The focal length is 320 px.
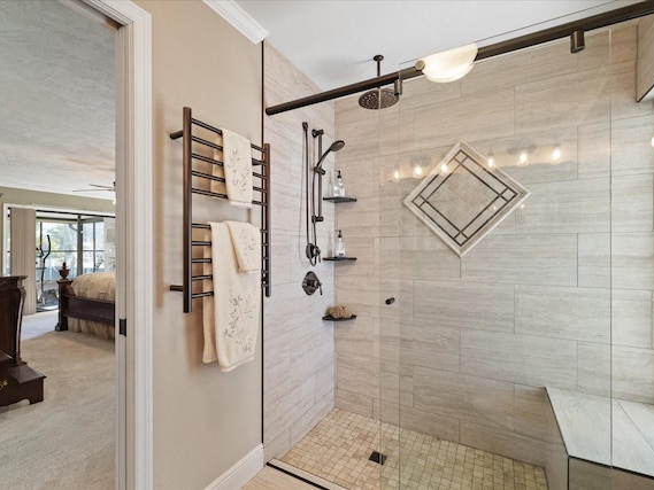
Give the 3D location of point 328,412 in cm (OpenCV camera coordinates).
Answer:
(1, 135, 255)

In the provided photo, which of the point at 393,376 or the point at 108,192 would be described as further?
the point at 108,192

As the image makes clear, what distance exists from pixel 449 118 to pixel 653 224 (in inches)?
47.2

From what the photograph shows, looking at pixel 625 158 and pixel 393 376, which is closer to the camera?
pixel 625 158

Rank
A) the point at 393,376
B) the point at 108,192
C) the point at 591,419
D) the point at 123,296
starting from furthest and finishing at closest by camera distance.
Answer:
the point at 108,192 > the point at 393,376 > the point at 591,419 > the point at 123,296

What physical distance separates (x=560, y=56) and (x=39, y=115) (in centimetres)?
407

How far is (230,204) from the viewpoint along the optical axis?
1.62m

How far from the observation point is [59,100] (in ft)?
8.70

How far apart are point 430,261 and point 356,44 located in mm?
1407

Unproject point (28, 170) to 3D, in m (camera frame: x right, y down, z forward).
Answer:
(-4.54, -1.14, 4.88)

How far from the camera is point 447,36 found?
187 cm

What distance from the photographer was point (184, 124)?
1.28m

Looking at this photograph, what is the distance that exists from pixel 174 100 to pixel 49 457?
2.30m

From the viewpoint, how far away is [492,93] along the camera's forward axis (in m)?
1.75

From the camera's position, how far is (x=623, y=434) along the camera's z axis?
1520 mm

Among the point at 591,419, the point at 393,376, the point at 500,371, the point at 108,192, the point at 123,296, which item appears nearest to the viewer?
the point at 123,296

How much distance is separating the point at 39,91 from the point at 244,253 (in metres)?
2.41

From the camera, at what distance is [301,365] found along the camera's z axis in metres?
2.23

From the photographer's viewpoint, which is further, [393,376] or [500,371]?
[393,376]

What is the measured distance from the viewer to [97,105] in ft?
9.02

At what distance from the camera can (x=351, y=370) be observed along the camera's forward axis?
2.58 m

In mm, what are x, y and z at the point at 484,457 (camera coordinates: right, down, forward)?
(918, 1238, 1840)

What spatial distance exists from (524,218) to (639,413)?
3.81 ft
